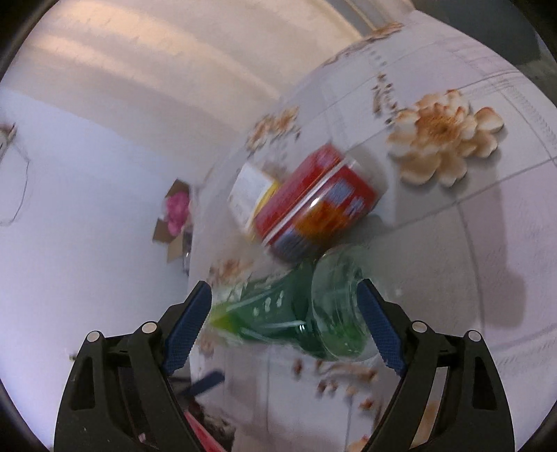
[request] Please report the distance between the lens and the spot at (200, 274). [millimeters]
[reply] The spot at (200, 274) sits about 419 mm away.
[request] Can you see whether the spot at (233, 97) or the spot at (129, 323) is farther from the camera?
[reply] The spot at (129, 323) is the more distant one.
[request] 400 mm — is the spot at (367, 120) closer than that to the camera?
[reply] Yes.
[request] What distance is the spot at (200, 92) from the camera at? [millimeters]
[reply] 904 mm.
